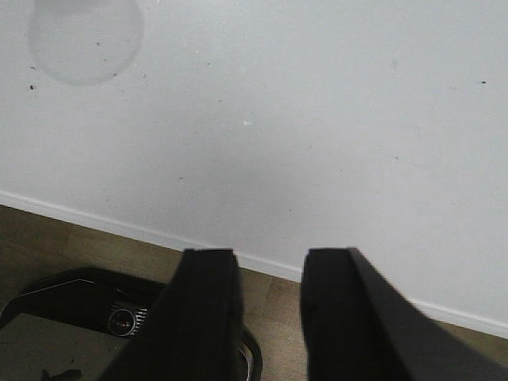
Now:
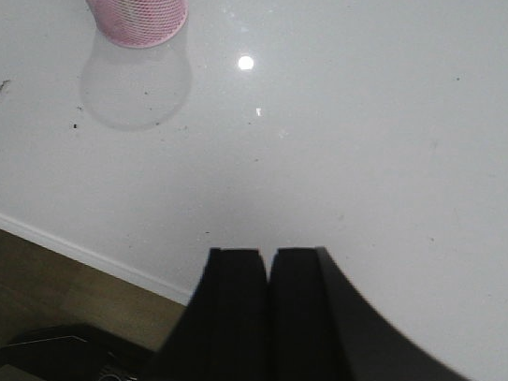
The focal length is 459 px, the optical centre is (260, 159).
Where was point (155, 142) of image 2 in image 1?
[116, 94]
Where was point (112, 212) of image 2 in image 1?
[85, 170]
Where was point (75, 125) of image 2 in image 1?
[31, 86]
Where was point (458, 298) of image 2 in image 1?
[424, 209]
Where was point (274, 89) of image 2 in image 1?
[230, 24]
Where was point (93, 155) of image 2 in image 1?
[55, 115]
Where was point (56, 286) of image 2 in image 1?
[56, 236]
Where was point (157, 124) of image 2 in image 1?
[115, 75]
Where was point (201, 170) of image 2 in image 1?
[167, 117]
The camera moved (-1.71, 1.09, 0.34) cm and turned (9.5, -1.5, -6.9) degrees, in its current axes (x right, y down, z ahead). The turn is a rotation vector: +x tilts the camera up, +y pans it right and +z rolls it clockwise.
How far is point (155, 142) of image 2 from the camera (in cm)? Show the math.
Same point in image 1: (116, 94)
Lens distortion: small
Corrected for the turn = (116, 94) rotated by (-9.5, 1.5, 6.9) degrees = (135, 155)
Parallax in x = 135 - 155 = -20 px
Pixels from centre = 135 - 260 = -125 px
Depth = (focal length * move right - pixels from centre * move ahead) / parallax = (459 * (-1.71) - (-125) * 0.34) / (-20) = (-784.89 - (-42.5)) / (-20) = -742.39 / (-20) = 37.1 cm
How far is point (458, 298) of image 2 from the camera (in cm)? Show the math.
Same point in image 1: (424, 209)
Lens distortion: small
Corrected for the turn = (424, 209) rotated by (-9.5, 1.5, 6.9) degrees = (432, 310)
Parallax in x = 432 - 458 = -26 px
Pixels from centre = 432 - 260 = 172 px
Depth = (focal length * move right - pixels from centre * move ahead) / parallax = (459 * (-1.71) - 172 * 0.34) / (-26) = (-784.89 - 58.48) / (-26) = -843.37 / (-26) = 32.4 cm
